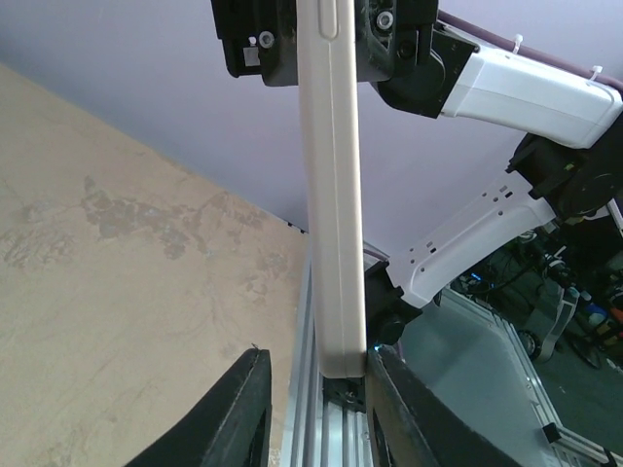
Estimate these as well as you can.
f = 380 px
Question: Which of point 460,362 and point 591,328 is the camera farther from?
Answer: point 591,328

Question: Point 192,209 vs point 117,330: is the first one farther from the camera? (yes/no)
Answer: yes

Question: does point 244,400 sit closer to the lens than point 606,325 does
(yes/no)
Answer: yes

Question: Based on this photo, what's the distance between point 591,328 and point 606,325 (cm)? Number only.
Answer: 12.4

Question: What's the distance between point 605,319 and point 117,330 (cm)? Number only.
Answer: 431.3

